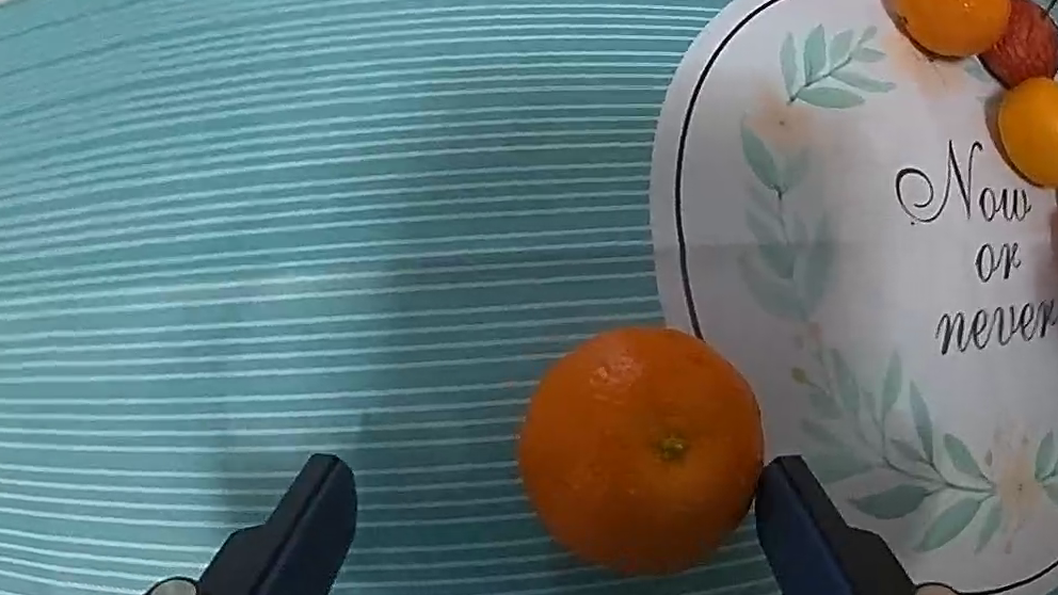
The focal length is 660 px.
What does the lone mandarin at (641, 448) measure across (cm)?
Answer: 4 cm
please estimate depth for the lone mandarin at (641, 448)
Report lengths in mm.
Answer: 103 mm
